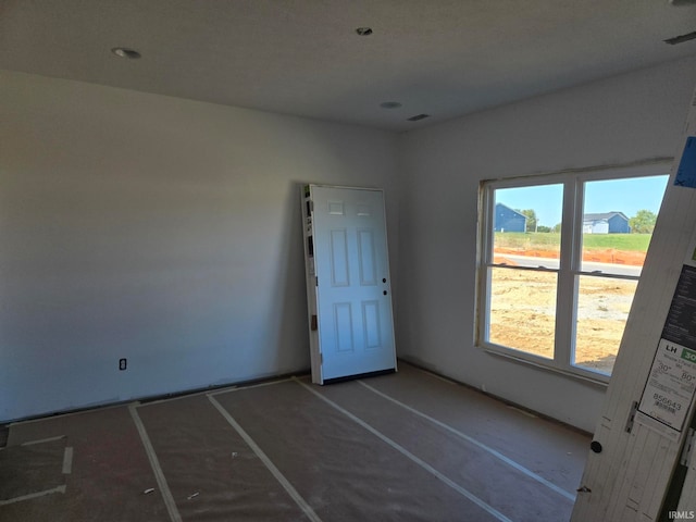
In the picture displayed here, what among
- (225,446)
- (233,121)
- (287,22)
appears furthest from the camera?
(233,121)

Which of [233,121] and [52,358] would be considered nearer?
[52,358]

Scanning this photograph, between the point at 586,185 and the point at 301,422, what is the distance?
2.95 m

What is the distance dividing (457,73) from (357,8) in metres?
1.18

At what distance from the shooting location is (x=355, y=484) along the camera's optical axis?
8.43 feet

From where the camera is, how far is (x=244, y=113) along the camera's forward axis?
4094 millimetres

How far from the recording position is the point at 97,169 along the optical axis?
349cm

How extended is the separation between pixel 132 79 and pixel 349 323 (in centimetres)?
296

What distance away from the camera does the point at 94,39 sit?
2584mm

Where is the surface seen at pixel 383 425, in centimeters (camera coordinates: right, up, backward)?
(28, -132, -336)

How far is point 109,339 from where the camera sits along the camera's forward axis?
11.8 ft

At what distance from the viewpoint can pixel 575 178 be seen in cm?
333

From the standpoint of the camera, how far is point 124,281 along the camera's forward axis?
363 centimetres

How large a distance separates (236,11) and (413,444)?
9.79 ft

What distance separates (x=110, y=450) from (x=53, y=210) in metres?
1.90

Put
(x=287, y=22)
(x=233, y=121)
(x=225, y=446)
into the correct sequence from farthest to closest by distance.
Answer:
1. (x=233, y=121)
2. (x=225, y=446)
3. (x=287, y=22)

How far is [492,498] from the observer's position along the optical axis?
245cm

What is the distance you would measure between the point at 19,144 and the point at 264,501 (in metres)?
3.17

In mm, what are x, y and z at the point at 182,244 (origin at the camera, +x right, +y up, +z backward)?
(-1533, 156, -3875)

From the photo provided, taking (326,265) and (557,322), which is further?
(326,265)

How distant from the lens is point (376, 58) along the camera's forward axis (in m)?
2.81

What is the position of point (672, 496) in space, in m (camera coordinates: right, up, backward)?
(1.27, -0.92, -1.64)
